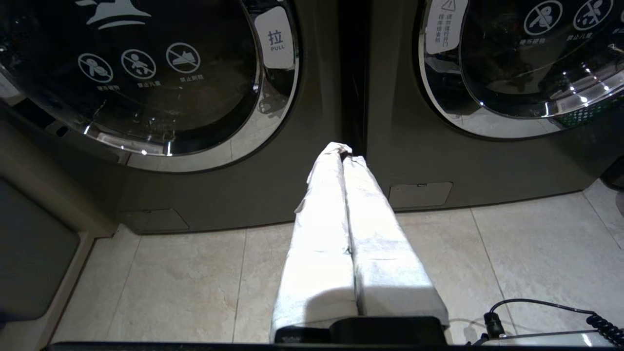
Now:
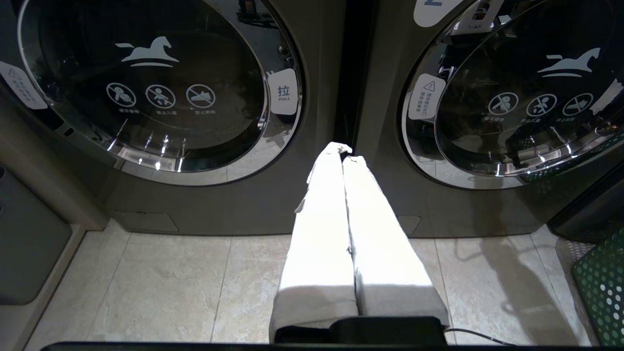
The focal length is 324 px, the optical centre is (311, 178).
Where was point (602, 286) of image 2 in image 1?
out of view
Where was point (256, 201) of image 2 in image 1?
[265, 183]
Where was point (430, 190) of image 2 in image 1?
[460, 147]
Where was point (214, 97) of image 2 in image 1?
[198, 57]
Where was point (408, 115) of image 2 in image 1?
[426, 50]
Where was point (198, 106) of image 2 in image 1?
[182, 71]
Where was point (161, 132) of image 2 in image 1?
[145, 110]
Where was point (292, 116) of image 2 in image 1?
[290, 71]
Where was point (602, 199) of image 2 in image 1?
out of view
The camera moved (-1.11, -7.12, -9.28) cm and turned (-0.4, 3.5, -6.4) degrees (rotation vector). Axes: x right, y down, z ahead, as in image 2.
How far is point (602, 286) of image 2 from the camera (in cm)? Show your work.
Same point in image 1: out of view, so can't triangulate
Depth by eye ≈ 86.4 cm
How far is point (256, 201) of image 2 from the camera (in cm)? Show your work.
Same point in image 1: (265, 183)
Lens distortion: small
With the camera's turn undone = (265, 183) rotated by (0.4, -3.5, 6.4) degrees = (245, 174)
Parallax in y = 174 - 201 = -27 px
Pixels from centre = 174 - 178 = -4 px
Depth = (focal length · move down - pixels from centre · move ahead) / parallax = (324 · (-7.12) - (-4) · (-9.28)) / (-27) = (-2306.88 - 37.12) / (-27) = -2344 / (-27) = 86.8 cm
